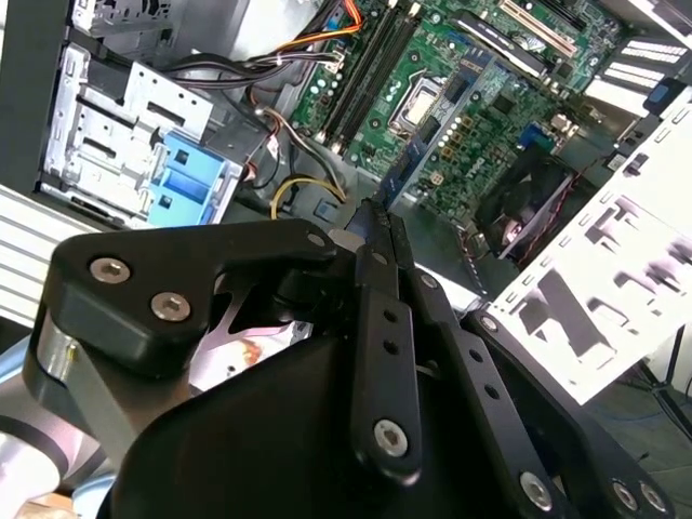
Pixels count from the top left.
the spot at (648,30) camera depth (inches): 15.0
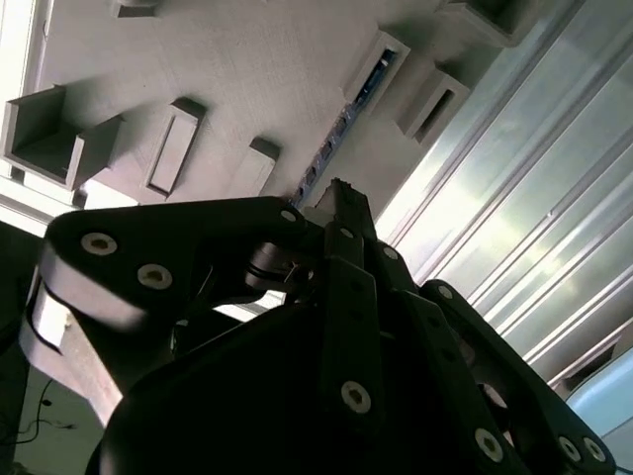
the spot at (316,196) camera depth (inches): 9.7
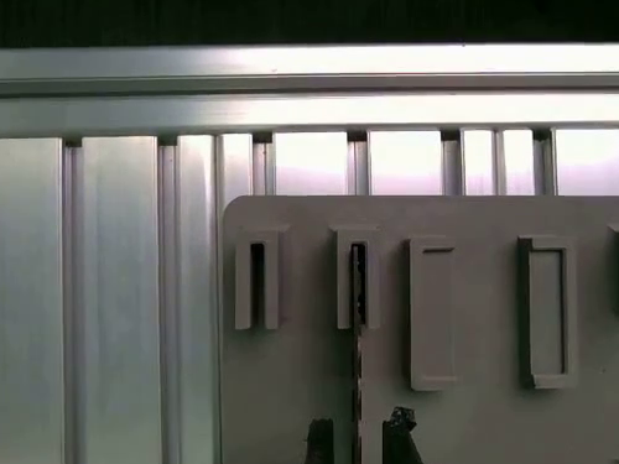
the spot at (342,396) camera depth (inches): 7.7
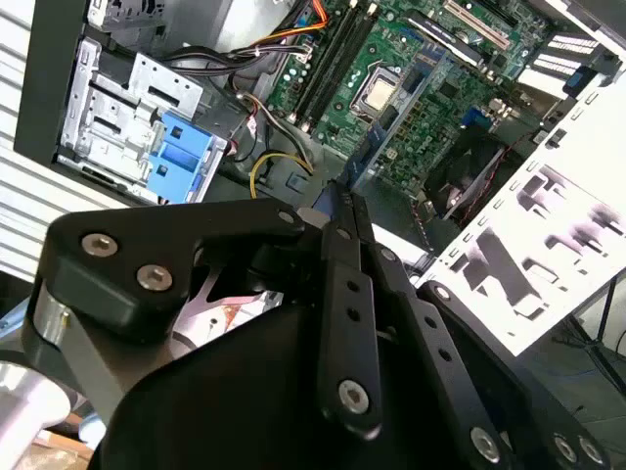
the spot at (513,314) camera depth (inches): 26.0
